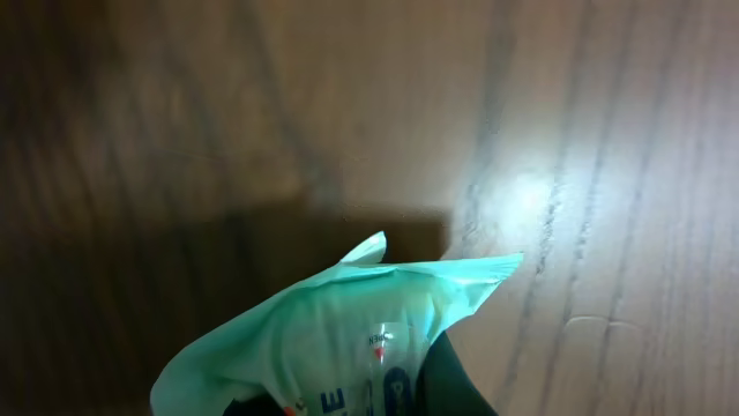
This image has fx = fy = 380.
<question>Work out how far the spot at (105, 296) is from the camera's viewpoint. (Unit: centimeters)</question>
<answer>9.0 cm.</answer>
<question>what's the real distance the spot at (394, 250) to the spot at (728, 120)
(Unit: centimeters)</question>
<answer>10.1 cm.</answer>
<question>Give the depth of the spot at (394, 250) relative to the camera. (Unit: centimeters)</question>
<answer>9.7 cm.</answer>
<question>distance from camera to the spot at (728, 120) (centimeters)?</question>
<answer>10.4 cm.</answer>
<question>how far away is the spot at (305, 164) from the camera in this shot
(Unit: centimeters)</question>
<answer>9.0 cm.</answer>
